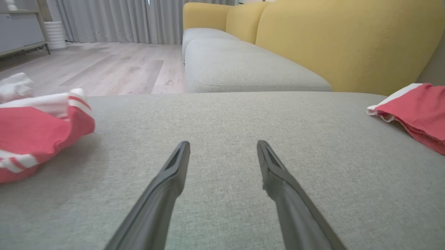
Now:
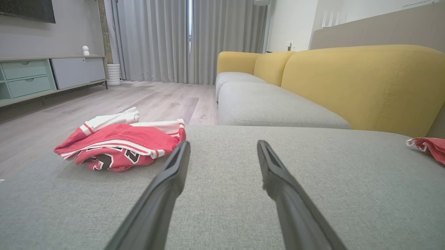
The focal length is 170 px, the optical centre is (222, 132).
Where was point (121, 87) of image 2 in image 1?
[68, 51]
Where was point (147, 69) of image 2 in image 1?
[98, 27]
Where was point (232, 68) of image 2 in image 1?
[201, 23]
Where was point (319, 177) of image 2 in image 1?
[315, 171]
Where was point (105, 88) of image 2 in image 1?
[47, 53]
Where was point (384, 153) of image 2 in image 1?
[384, 123]
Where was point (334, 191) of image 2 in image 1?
[339, 194]
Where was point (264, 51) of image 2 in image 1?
[236, 3]
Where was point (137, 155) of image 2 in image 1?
out of view
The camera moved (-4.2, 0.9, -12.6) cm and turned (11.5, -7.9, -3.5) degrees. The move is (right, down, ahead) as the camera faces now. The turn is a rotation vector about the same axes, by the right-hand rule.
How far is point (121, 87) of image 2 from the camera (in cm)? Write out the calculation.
Same point in image 1: (68, 51)
Lens distortion: too large to triangulate
Depth by eye ≈ 288.4 cm
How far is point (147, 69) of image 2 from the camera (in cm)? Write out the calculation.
Same point in image 1: (98, 27)
Lens distortion: too large to triangulate
Depth by eye ≈ 362.2 cm
